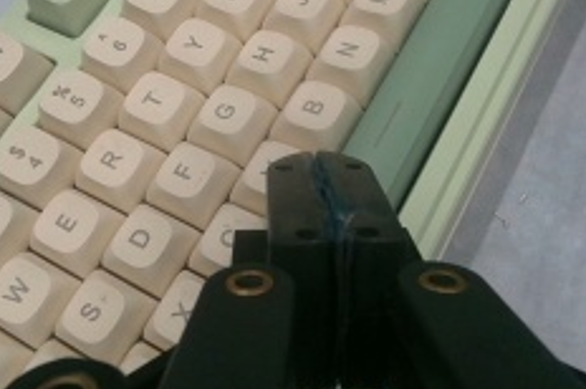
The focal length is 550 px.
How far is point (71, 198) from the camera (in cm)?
13.0
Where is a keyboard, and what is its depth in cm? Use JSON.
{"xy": [132, 185], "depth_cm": 13.2}
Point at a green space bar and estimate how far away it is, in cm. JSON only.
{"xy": [420, 71], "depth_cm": 13.2}
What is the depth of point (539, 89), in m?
0.157
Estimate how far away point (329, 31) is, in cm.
14.6
